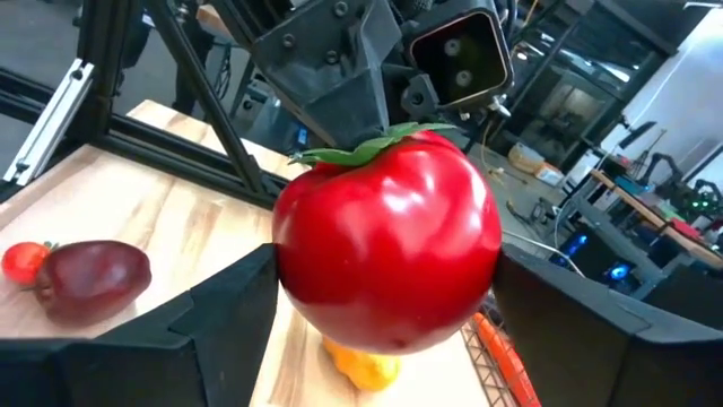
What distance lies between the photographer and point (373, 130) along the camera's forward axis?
0.109 m

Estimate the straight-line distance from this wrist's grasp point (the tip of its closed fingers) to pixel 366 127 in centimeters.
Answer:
4.2

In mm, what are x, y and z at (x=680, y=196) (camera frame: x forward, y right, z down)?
(3228, 2858, -43)

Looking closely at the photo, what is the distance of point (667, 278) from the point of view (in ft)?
8.163

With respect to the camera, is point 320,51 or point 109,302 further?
point 109,302

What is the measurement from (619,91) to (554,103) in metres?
0.707

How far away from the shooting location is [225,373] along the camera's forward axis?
0.071 meters

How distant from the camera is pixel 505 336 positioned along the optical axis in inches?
20.96

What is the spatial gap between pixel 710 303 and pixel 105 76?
3.206m

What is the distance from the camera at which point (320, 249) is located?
9.0 centimetres

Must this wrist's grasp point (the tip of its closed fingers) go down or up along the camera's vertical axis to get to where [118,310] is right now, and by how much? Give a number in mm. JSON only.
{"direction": "down", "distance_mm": 71}

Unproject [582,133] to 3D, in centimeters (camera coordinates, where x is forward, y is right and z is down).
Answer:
(461.9, 282.7, -85.1)

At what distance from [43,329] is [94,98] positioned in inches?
11.12

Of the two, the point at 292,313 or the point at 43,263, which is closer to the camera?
the point at 43,263

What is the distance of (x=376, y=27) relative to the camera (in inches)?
5.55

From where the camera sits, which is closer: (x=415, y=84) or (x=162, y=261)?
(x=415, y=84)

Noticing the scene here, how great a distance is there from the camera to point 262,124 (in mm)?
2446

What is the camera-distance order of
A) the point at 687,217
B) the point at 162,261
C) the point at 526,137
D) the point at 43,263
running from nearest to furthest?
the point at 43,263, the point at 162,261, the point at 687,217, the point at 526,137

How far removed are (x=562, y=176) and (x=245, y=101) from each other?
4.087 metres

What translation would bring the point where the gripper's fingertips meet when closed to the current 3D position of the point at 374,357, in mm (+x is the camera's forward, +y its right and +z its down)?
(242, 4, 132)

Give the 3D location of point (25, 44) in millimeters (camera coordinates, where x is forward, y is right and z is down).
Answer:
(2034, -1869, -873)

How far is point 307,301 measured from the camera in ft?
0.313

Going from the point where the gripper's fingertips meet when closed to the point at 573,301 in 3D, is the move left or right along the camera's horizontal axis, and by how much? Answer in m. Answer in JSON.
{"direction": "right", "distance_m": 0.031}

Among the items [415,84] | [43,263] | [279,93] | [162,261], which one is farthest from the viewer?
[162,261]

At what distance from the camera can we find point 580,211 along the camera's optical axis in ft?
11.429

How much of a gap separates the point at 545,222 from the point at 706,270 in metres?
1.457

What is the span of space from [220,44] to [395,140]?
1.522 meters
